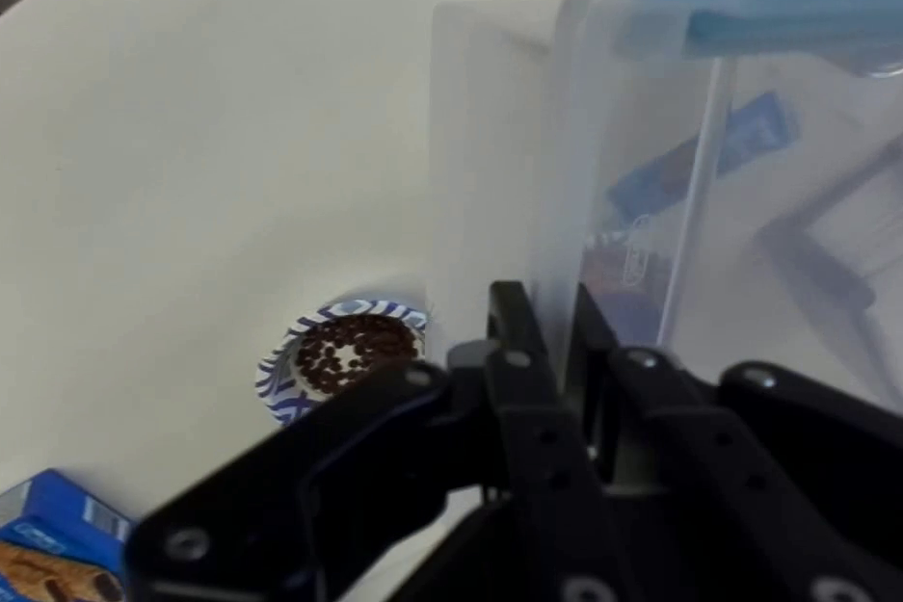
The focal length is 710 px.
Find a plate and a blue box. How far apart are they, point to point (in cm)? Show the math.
Plate: at (276, 382), depth: about 52.6 cm
Blue box: at (25, 549), depth: about 55.7 cm
Offset in the image plane: about 24.5 cm
Depth offset = 55.7 - 52.6 = 3.1 cm
Straight-line distance = sqrt(offset in the image plane^2 + depth offset^2) = sqrt(24.5^2 + 3.1^2) = 24.7 cm
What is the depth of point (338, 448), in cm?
10.1
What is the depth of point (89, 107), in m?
0.415
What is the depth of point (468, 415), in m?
0.121
